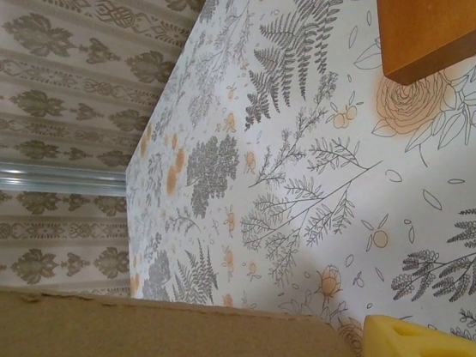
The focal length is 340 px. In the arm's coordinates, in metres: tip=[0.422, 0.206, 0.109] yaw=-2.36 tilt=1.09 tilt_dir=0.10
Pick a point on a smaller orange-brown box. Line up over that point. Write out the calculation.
Smaller orange-brown box: at (446, 35)
Spot straight below the gripper: (458, 303)
Offset right in the picture ≈ 0.018 m (measured parallel to the ground, though from here the point appears left of the landing spot)
Offset up in the picture ≈ 0.109 m
Picture right, in the arm's axes = (cos(yaw), sin(yaw)) = (cos(-2.36), sin(-2.36)) = (-0.710, -0.704)
Picture up, in the arm's axes = (-sin(yaw), cos(yaw)) = (0.704, -0.710)
Move = offset right × picture right + offset up × picture up = 0.018 × (-0.710, -0.704) + 0.109 × (0.704, -0.710) = (0.064, -0.090) m
Target = tip + move = (0.422, 0.206) + (0.064, -0.090) = (0.486, 0.116) m
Distance to move = √(0.064² + (-0.090)²) = 0.110 m
Lined up to begin with (within 0.02 m)? 0.110 ≥ 0.02, so no
